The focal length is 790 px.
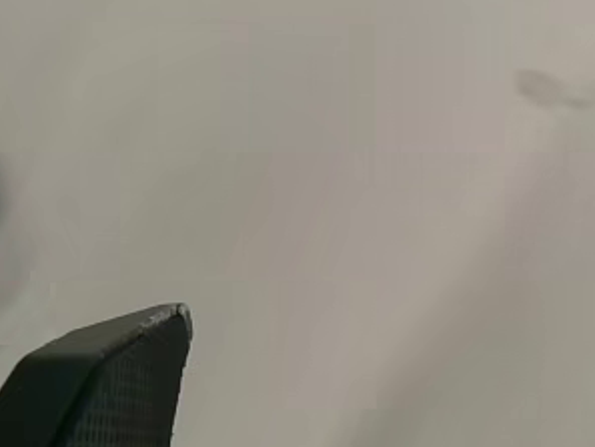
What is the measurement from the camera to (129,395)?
8.0 cm

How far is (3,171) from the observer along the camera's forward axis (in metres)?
0.249

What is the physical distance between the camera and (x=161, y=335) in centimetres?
9.2

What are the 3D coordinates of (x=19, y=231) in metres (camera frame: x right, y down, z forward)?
(-0.079, 0.003, 0.236)

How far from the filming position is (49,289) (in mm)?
223

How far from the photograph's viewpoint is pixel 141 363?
0.277 ft

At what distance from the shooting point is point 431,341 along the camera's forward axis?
0.541ft

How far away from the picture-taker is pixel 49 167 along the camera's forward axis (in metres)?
0.241

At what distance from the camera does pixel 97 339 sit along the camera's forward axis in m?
0.082

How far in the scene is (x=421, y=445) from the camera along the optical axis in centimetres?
15.6
